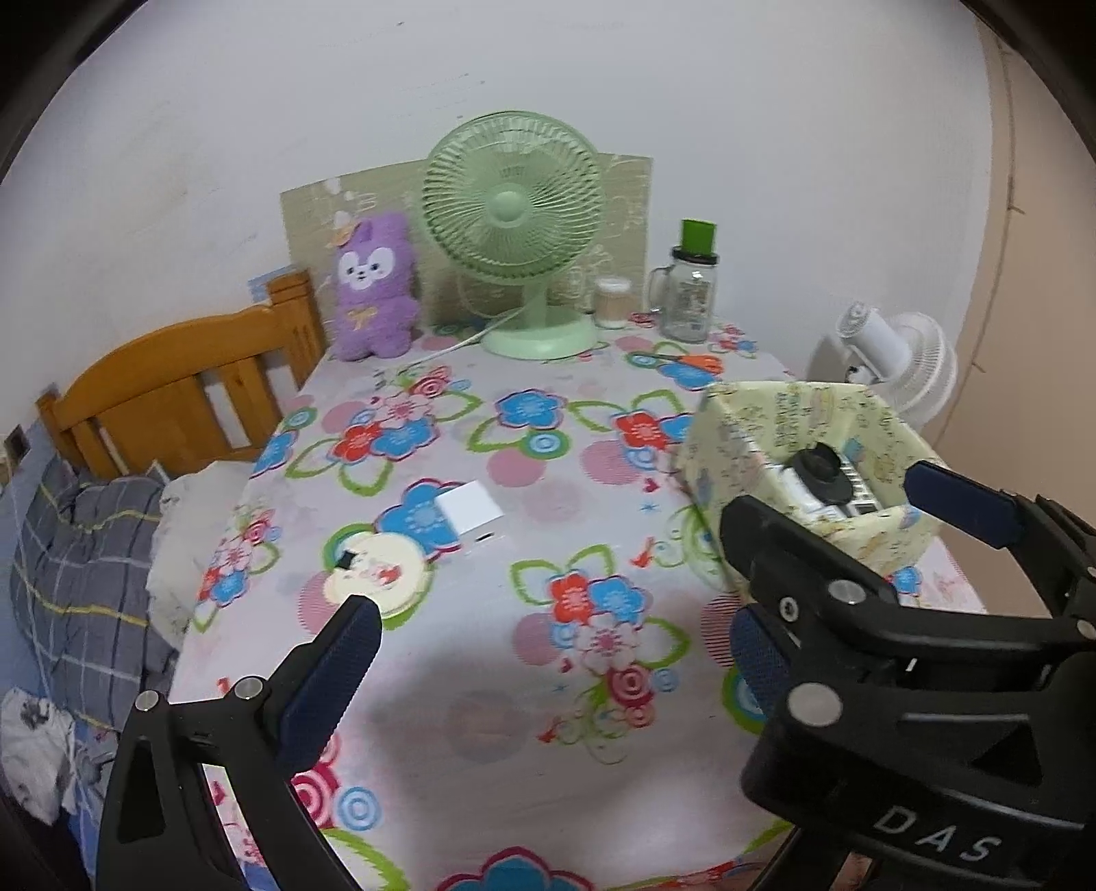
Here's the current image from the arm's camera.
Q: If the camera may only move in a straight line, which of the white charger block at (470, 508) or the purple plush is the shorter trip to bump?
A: the white charger block
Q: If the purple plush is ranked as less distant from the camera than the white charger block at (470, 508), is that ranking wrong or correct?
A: wrong
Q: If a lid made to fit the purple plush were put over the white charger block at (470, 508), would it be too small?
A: no
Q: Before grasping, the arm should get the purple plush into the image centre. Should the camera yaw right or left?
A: left
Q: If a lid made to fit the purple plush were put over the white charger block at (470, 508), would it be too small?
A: no
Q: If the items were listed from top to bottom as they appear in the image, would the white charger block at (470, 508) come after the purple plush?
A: yes
